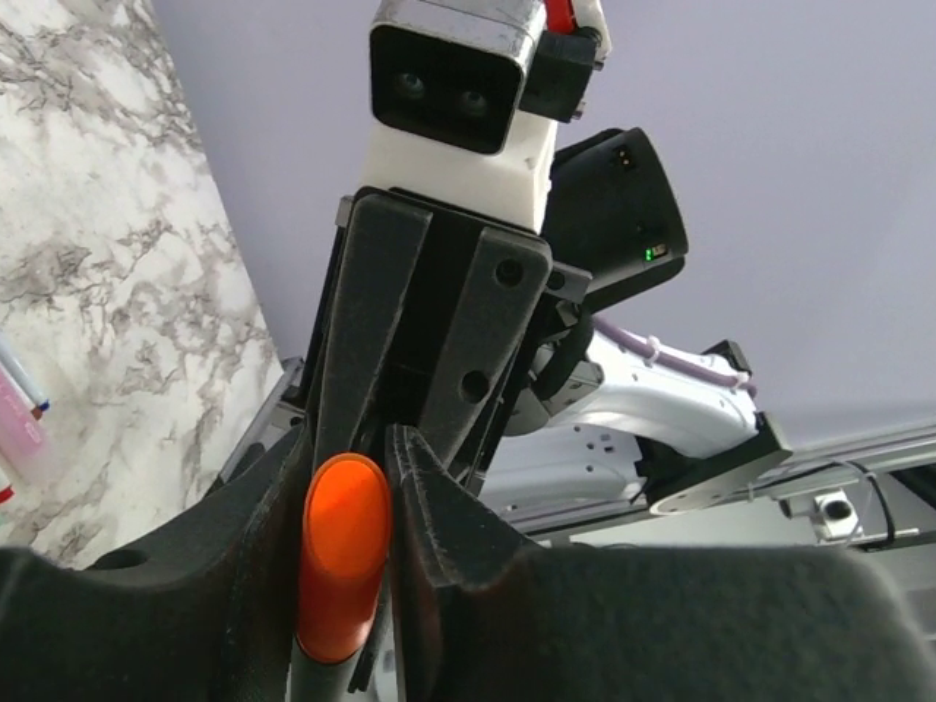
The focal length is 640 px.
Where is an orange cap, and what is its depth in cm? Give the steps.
Location: (348, 518)
Opposite edges: (337, 661), (352, 454)
Apparent span = sqrt((352 - 337)**2 + (661 - 454)**2) = 208 px
Real span ~ 3.7 cm
Distance = focal length * real span / apparent span = 640 * 3.7 / 208 = 11.4 cm
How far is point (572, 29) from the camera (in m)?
0.170
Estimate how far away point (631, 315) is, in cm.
74.6
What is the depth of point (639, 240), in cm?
25.1
